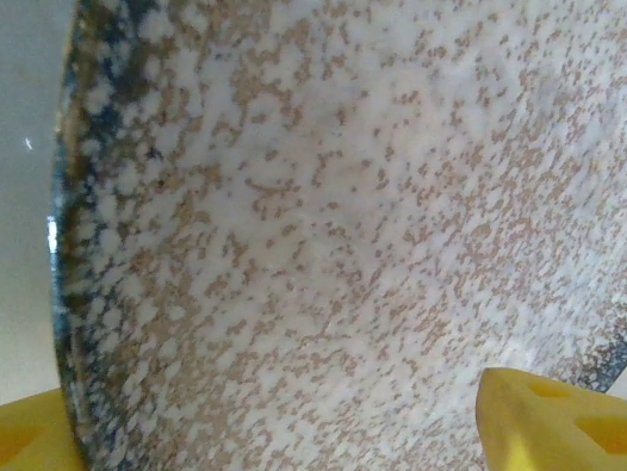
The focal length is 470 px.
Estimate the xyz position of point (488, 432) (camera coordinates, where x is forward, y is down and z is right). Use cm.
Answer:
(9.2, 3.8, 3.4)

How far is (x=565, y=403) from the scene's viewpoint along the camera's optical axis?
0.075m

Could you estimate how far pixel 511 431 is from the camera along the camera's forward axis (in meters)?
0.081

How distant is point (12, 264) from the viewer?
0.286ft

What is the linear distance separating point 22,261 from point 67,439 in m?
0.038

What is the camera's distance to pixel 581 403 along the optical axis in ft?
0.247

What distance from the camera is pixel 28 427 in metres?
0.071

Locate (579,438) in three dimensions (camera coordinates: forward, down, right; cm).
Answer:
(6.5, 2.8, 3.6)

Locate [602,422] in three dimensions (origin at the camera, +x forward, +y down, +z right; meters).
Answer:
(0.072, 0.028, 0.044)

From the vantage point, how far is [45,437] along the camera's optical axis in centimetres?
6.7

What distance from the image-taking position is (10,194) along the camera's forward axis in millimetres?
81

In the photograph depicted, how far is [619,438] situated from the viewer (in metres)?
0.073

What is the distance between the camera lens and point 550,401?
0.077 m
